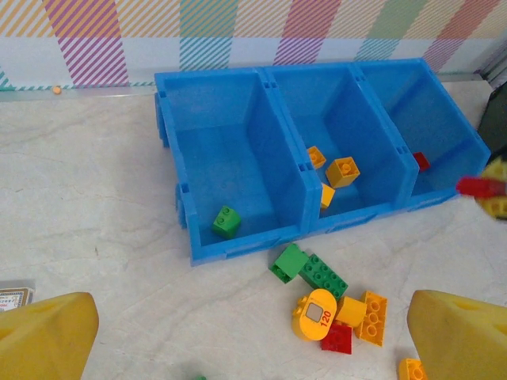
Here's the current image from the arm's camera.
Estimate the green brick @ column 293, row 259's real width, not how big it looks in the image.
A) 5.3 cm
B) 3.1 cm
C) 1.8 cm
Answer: B) 3.1 cm
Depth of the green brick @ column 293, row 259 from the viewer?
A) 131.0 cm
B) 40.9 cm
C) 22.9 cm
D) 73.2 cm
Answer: B) 40.9 cm
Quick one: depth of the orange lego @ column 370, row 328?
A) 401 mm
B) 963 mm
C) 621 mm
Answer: A) 401 mm
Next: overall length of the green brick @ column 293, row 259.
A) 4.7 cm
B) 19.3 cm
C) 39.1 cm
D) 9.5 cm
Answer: A) 4.7 cm
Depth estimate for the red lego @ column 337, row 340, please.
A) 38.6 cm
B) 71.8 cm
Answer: A) 38.6 cm
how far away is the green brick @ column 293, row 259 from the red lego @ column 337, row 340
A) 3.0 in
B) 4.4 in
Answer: B) 4.4 in
